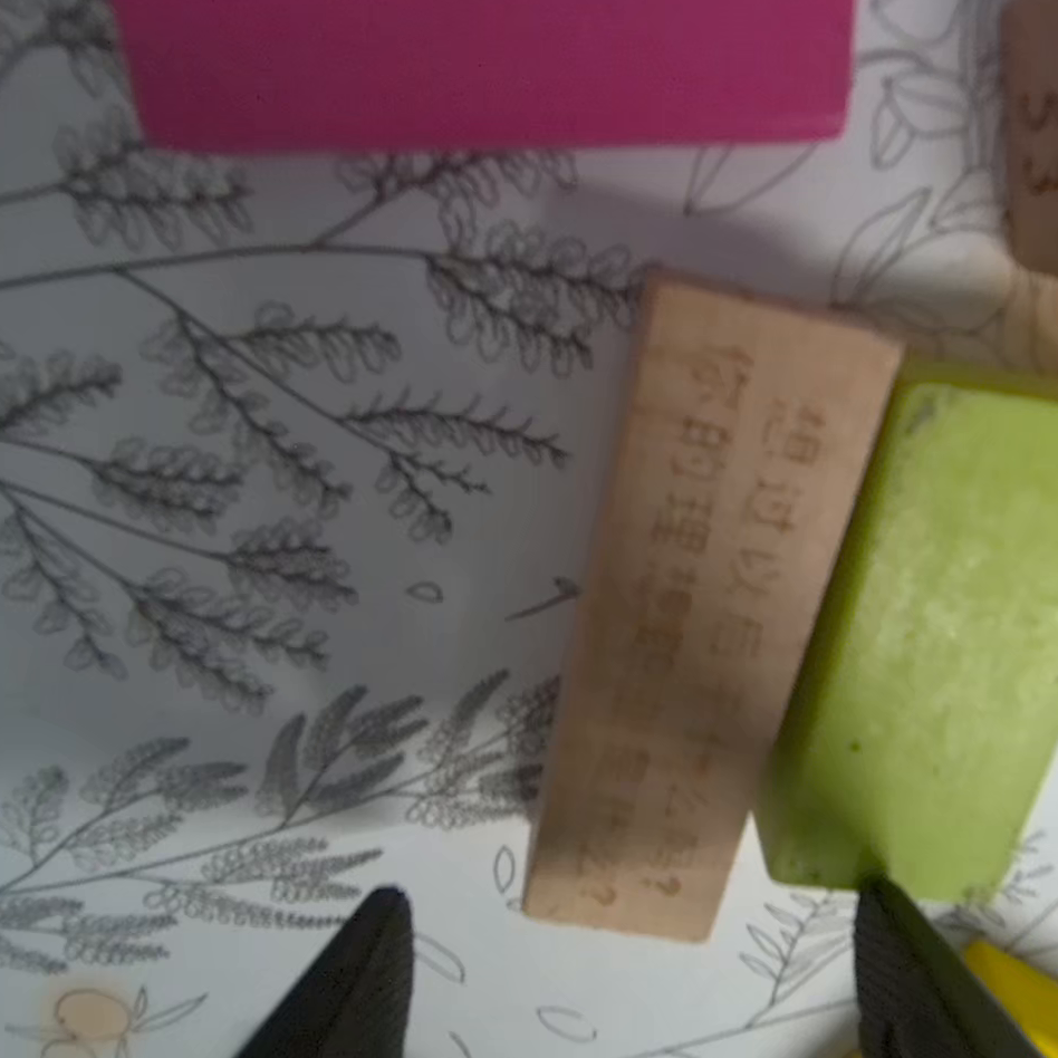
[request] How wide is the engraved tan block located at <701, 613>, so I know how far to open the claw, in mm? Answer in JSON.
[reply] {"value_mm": 25}
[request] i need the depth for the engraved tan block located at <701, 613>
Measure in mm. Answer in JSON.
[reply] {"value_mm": 81}
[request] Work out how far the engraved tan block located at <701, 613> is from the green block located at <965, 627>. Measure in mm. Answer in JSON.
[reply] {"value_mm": 29}
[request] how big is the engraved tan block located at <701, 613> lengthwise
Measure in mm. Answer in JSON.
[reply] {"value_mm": 74}
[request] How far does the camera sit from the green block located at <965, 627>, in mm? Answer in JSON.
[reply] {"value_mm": 81}
